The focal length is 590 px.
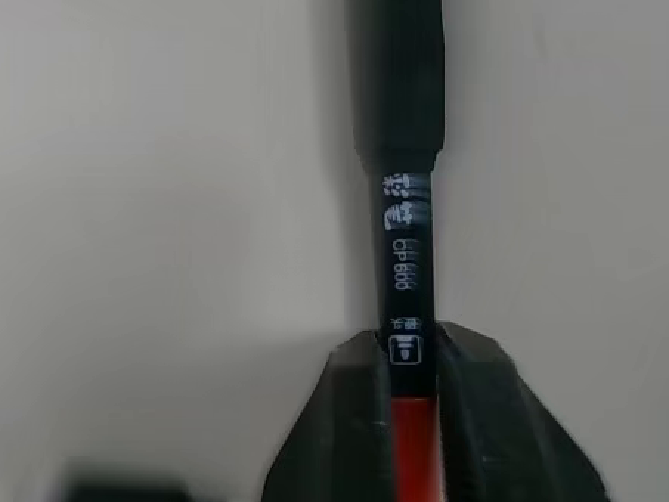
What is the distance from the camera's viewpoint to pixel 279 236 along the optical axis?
0.320 feet

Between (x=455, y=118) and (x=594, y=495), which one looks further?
(x=455, y=118)

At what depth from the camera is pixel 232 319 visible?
102 mm

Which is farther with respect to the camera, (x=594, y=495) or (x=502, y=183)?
(x=502, y=183)

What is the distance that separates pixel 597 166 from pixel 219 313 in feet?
0.22

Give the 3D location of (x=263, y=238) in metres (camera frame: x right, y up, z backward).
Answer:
(-0.012, 0.002, -0.098)

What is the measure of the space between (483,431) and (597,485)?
1.4 centimetres

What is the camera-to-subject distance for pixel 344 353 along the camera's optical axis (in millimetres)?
87

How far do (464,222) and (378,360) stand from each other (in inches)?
1.13

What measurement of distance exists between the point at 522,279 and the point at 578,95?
0.03 meters

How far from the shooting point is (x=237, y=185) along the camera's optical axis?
3.77 inches

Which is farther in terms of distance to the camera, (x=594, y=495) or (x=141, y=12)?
(x=141, y=12)

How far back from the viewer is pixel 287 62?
9.1cm

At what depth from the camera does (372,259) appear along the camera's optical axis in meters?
0.10

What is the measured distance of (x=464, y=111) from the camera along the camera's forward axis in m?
0.09

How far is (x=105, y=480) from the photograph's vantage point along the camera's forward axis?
111mm

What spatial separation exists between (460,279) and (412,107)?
3.0cm

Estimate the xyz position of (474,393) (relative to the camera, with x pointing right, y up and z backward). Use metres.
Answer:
(0.018, -0.018, -0.074)

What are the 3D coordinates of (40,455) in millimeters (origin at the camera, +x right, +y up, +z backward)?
(-57, -40, -111)

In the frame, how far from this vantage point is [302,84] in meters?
0.09
